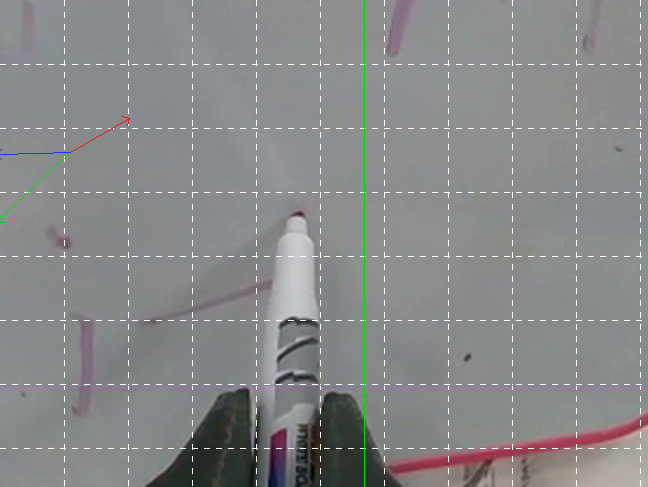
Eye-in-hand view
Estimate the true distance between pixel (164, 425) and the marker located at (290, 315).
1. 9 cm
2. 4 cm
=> 1.
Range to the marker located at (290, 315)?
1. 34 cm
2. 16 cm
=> 2.
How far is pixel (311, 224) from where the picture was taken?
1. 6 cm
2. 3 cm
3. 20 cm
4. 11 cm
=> 3.
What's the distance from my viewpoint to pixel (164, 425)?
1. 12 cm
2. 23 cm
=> 2.
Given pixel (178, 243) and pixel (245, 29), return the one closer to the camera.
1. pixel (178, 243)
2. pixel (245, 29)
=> 2.
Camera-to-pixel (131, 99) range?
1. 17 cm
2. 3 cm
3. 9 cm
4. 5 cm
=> 1.
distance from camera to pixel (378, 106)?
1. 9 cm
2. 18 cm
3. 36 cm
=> 2.
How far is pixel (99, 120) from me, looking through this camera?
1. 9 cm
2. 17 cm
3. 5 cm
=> 2.
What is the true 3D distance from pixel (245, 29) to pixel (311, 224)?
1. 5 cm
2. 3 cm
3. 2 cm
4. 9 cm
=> 1.
